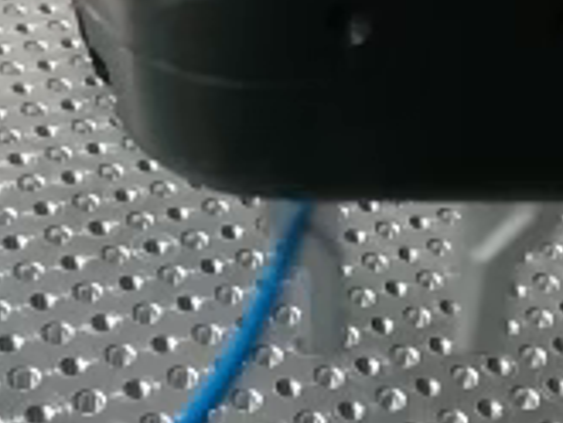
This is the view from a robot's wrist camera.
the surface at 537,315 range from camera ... 0.36 meters.
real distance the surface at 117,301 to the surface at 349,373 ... 0.08 meters.
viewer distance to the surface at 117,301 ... 0.33 meters.
